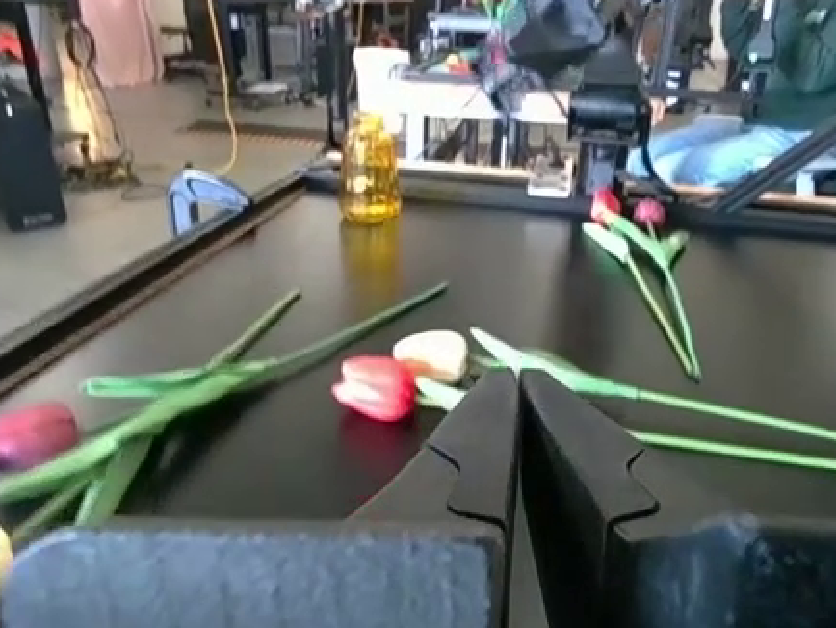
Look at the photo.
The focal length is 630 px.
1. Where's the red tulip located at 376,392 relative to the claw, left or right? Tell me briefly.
The red tulip located at 376,392? left.
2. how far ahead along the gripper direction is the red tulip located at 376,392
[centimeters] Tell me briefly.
21.9 cm forward.
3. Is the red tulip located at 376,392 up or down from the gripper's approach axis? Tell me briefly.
Move the gripper down.
